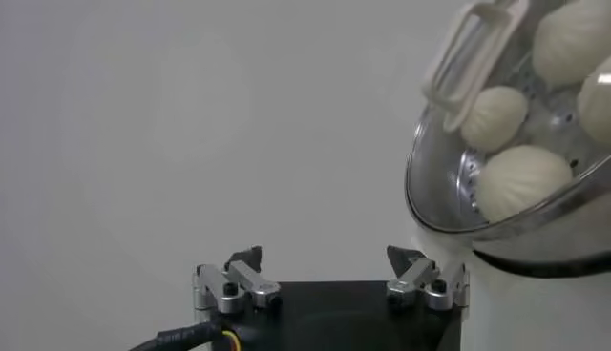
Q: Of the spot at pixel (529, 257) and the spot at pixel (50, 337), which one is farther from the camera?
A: The spot at pixel (50, 337)
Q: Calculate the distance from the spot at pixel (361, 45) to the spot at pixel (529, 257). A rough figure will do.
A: Roughly 46 centimetres
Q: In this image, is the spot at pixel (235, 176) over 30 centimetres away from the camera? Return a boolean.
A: True
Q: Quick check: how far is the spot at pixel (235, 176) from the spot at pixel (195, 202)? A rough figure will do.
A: Roughly 10 centimetres
